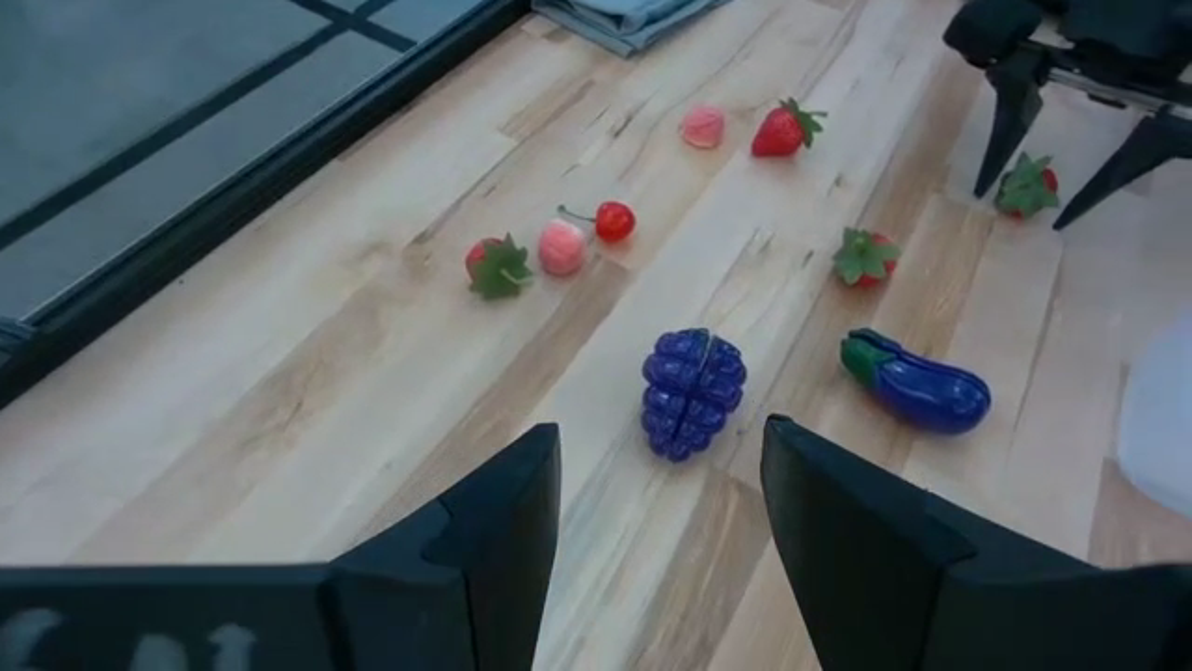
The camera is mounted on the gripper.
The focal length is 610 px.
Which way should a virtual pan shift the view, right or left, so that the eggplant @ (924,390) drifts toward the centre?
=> right
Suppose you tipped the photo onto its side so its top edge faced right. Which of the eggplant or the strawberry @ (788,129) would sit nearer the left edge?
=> the eggplant
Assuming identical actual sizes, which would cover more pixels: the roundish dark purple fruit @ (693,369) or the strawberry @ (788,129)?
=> the roundish dark purple fruit
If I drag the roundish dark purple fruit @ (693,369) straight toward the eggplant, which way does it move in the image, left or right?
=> right
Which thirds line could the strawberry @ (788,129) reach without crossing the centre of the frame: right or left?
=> right
